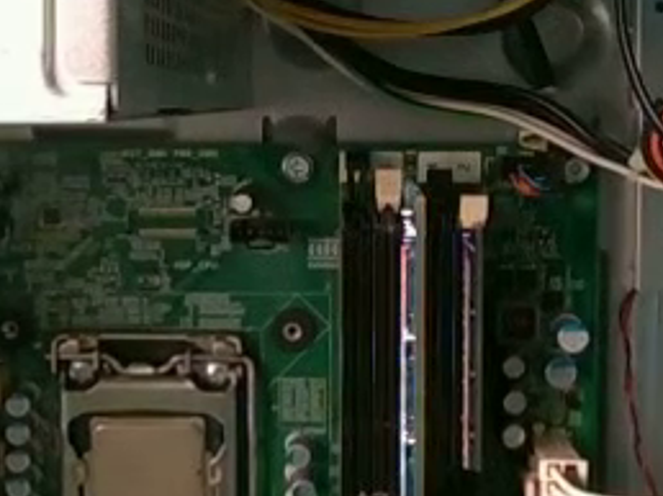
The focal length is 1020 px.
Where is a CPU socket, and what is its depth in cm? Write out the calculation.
Pixel: (158, 440)
Edge pixels: (65, 462), (240, 462)
Size in the image = 240 - 65 = 175 px
Physical size: about 4.6 cm
Distance = focal length * physical size / size in the image = 1020 * 4.6 / 175 = 26.8 cm
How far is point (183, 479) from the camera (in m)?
0.264
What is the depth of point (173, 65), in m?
0.165
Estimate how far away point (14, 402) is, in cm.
26.2
